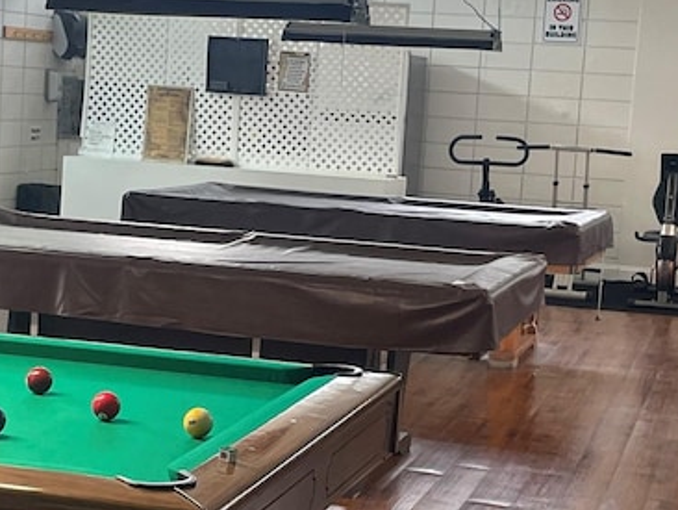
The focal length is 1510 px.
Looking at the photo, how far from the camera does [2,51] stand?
10694mm

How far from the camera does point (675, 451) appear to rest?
19.8 ft

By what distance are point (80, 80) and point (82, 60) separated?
0.52ft

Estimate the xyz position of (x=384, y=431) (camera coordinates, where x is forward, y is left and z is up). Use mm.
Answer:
(3284, -98, -381)

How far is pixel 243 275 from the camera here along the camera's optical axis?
4.91m

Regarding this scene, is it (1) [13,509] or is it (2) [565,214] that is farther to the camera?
(2) [565,214]

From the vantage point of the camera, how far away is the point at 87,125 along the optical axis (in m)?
11.0

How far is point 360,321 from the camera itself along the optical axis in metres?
4.79

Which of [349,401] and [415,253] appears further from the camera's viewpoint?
[415,253]

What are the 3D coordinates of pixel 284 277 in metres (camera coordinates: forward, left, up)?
(4.87, 0.18, -0.07)

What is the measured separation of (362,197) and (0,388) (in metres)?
5.50

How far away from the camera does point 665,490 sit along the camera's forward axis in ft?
17.8

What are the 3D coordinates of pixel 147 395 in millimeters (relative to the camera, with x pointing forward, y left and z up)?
(3127, 398, -293)

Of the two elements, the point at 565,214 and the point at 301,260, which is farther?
the point at 565,214

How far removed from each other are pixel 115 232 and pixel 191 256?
1.03 metres

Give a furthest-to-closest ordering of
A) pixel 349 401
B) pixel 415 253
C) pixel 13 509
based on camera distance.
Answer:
pixel 415 253, pixel 349 401, pixel 13 509

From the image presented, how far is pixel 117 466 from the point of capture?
8.23ft

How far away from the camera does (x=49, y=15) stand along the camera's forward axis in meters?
11.4

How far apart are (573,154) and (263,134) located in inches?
89.4

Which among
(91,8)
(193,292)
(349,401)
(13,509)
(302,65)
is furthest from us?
(302,65)

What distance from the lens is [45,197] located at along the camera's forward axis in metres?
11.1

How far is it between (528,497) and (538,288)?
0.79 m

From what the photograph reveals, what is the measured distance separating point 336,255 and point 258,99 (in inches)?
195
